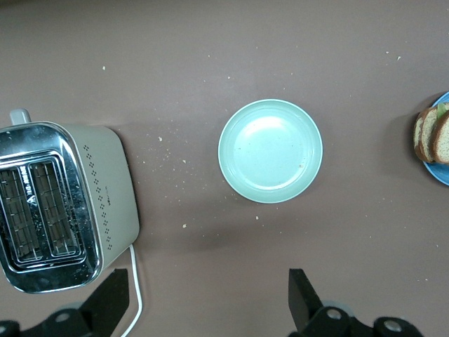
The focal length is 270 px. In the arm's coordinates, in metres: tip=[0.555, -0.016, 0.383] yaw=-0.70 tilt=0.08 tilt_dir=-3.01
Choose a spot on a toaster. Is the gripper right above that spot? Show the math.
Toaster: pixel (69, 219)
Going straight down, the gripper lands at: (232, 174)
Error right in the image ~ -0.228 m
Error up in the image ~ -0.035 m
Image right, in the arm's axes = (cos(yaw), sin(yaw)) = (cos(-0.70), sin(-0.70)) = (0.765, -0.644)
Image up, in the arm's axes = (-sin(yaw), cos(yaw)) = (0.644, 0.765)
Move = error right * image right + error up * image up = -0.228 * (0.765, -0.644) + (-0.035) * (0.644, 0.765) = (-0.197, 0.120) m
New position = tip + move = (0.555, -0.016) + (-0.197, 0.120) = (0.358, 0.104) m
Length of the move = sqrt((-0.197)**2 + 0.120**2) = 0.231 m
Lined up (within 0.02 m)? 0.231 >= 0.02, so no
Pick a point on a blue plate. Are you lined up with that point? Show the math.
Blue plate: pixel (270, 145)
Going straight down, the gripper lands at: (232, 174)
Error right in the image ~ 0.076 m
Error up in the image ~ 0.056 m
Image right, in the arm's axes = (cos(yaw), sin(yaw)) = (cos(-0.70), sin(-0.70)) = (0.765, -0.644)
Image up, in the arm's axes = (-sin(yaw), cos(yaw)) = (0.644, 0.765)
Move = error right * image right + error up * image up = 0.076 * (0.765, -0.644) + 0.056 * (0.644, 0.765) = (0.094, -0.006) m
New position = tip + move = (0.555, -0.016) + (0.094, -0.006) = (0.649, -0.022) m
Length of the move = sqrt(0.094**2 + (-0.006)**2) = 0.094 m
Lined up (within 0.02 m)? 0.094 >= 0.02, so no
